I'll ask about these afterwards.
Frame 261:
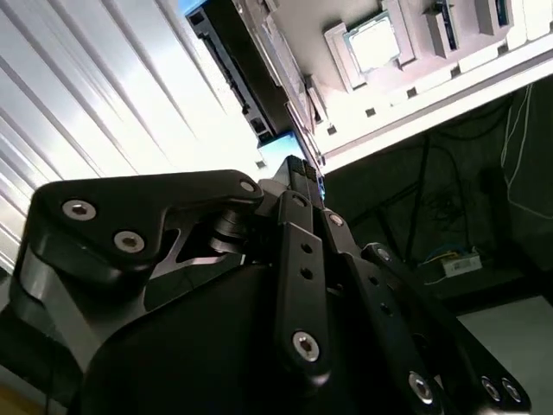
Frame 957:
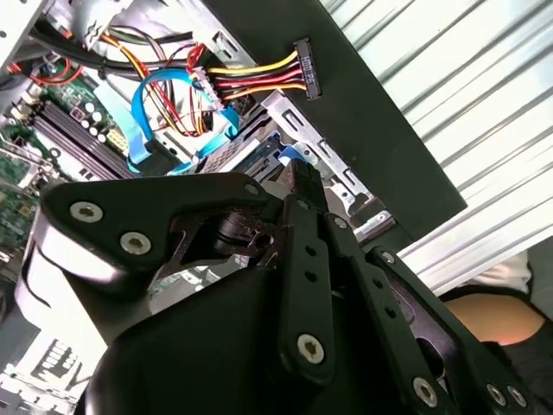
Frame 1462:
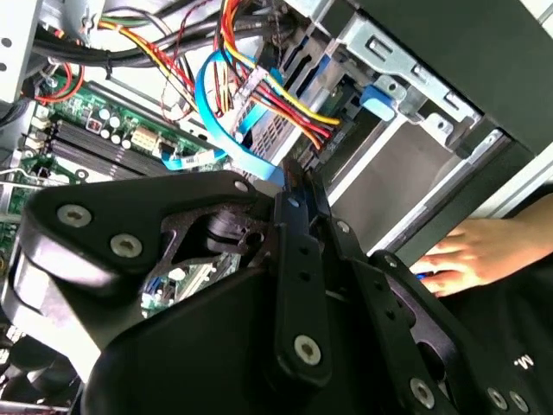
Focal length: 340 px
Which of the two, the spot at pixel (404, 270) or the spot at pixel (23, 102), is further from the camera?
spot at pixel (23, 102)
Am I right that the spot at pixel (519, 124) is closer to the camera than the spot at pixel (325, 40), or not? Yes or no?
Yes
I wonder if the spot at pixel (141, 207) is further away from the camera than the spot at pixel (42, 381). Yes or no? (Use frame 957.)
No
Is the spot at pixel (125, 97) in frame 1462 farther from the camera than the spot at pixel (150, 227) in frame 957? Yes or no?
Yes
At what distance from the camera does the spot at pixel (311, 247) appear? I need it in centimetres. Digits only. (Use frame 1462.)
9.7
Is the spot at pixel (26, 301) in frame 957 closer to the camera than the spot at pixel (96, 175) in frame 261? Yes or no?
Yes
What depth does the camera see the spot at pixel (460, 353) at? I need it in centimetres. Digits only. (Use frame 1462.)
8.9
